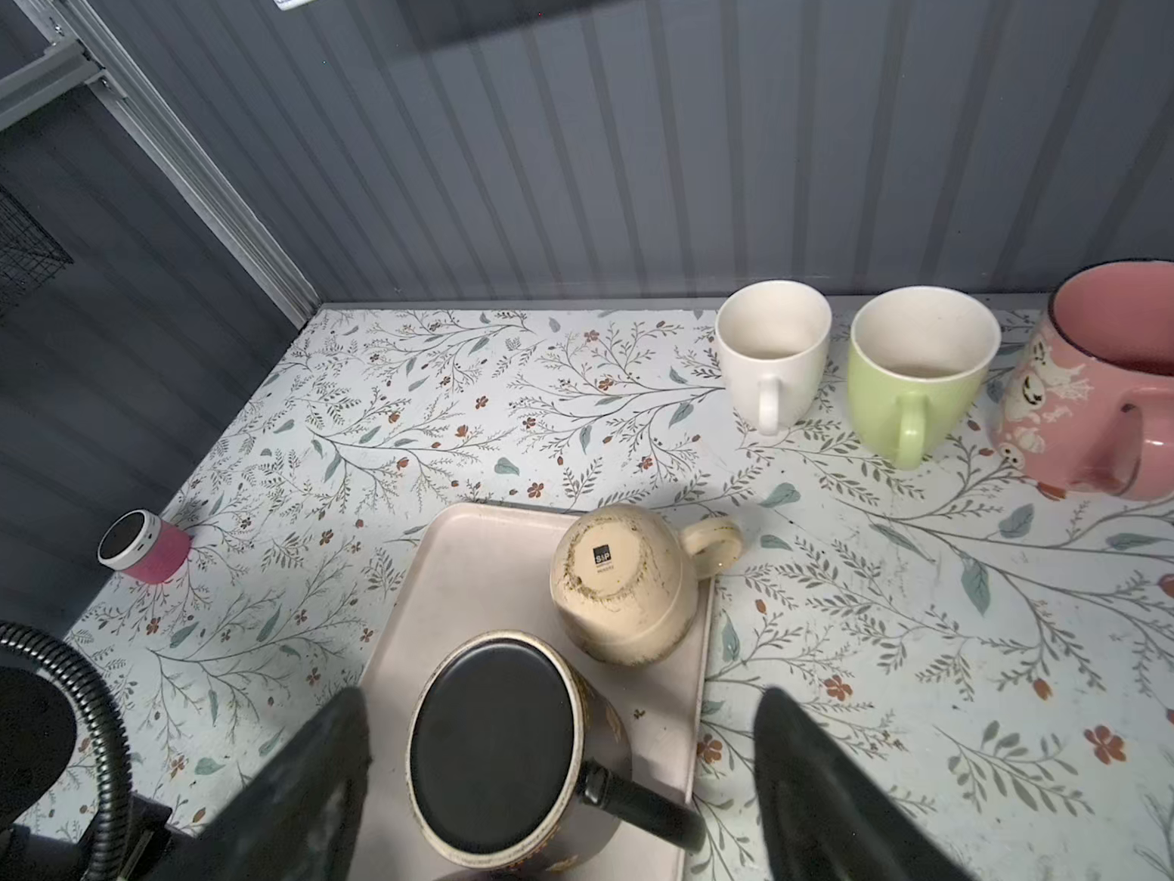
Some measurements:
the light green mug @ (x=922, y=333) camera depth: 37 cm
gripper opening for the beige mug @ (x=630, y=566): 9 cm
